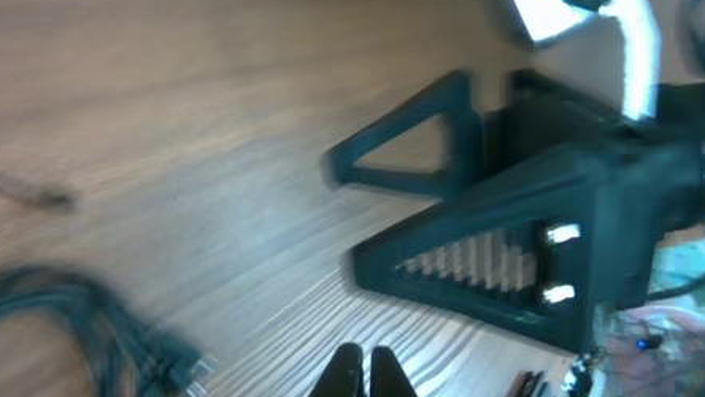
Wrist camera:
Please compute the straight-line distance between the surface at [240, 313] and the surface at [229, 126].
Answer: 133 mm
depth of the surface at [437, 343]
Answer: 473 mm
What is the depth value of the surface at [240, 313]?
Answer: 343 mm
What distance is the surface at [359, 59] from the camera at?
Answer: 499 mm
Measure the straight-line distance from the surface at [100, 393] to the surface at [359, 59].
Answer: 355 mm
